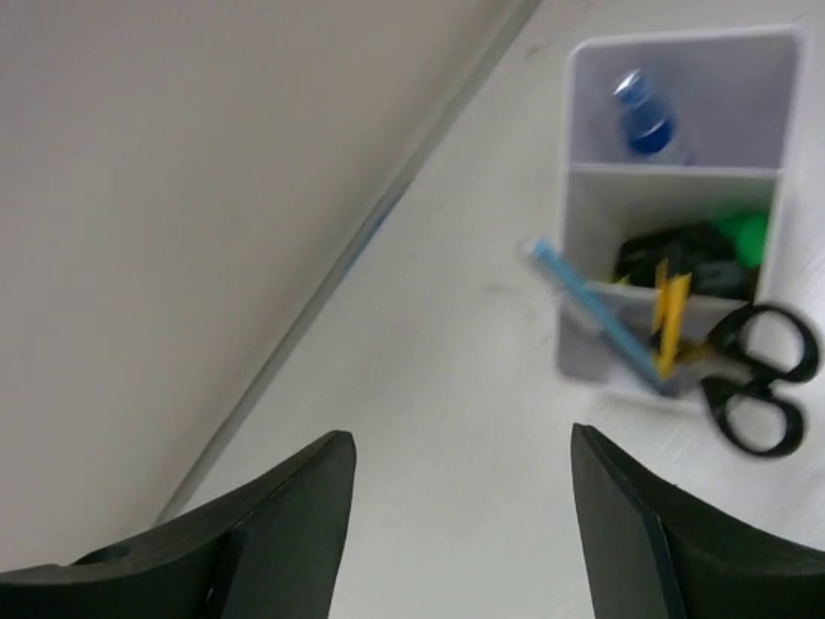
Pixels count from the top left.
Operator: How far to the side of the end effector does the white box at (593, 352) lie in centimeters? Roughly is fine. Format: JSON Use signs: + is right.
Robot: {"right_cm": 6}
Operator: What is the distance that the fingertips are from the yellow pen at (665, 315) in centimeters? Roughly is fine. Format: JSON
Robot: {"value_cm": 15}
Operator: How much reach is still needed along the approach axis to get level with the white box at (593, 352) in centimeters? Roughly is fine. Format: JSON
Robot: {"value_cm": 12}
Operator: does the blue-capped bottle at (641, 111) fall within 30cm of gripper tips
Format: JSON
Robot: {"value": true}
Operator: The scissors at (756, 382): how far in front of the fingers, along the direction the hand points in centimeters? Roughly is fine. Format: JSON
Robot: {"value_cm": 7}
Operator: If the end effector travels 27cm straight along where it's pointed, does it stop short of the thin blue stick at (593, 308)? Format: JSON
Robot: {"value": false}
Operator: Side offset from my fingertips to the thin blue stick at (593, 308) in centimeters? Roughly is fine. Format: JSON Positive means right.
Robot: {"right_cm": 6}
